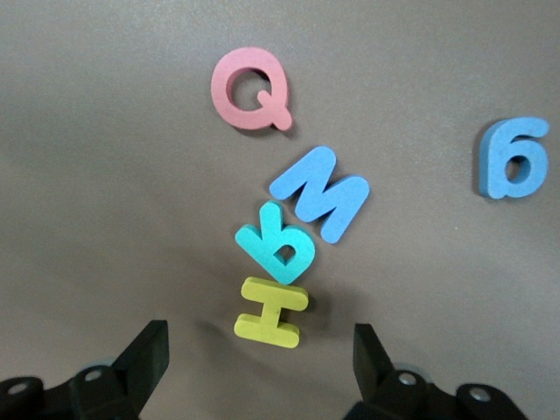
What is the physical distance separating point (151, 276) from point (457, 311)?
0.491ft

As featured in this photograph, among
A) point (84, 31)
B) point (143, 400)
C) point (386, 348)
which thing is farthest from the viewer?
point (386, 348)

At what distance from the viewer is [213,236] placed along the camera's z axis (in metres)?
0.162

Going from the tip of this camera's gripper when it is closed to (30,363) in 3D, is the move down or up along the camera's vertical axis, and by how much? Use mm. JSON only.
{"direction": "down", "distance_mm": 20}

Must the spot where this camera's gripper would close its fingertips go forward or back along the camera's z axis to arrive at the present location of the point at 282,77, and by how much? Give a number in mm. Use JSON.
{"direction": "back", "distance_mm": 28}

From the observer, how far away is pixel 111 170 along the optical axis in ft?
0.520

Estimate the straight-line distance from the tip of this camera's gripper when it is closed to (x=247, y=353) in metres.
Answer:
0.016

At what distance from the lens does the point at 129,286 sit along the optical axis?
0.560ft

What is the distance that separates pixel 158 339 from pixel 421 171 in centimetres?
13.3

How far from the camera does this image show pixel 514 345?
162mm

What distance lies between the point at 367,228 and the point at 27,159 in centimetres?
16.4

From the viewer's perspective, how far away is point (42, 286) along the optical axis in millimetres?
174

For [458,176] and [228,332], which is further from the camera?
[228,332]

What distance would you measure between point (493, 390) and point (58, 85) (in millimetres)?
203

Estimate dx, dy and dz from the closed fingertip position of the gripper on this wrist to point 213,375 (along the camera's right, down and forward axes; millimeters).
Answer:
(-27, 23, 14)

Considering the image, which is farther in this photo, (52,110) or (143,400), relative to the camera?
(52,110)

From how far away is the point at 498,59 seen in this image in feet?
0.450

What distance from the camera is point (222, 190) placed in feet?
0.514

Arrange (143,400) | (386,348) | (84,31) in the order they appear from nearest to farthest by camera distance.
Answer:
1. (143,400)
2. (84,31)
3. (386,348)

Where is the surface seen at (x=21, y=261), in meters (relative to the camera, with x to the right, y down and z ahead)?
(-0.134, 0.024, 0.172)

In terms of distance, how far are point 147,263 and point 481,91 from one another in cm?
17.0

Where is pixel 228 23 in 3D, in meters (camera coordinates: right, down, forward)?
(-0.023, -0.080, 0.141)

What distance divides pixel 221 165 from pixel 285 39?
6.0cm

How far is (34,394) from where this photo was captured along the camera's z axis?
9.7 centimetres

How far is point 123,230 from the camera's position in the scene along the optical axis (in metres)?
0.165

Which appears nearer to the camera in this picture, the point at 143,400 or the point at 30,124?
the point at 143,400

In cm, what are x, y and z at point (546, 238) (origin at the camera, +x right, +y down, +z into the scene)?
(11.8, 1.1, 15.1)
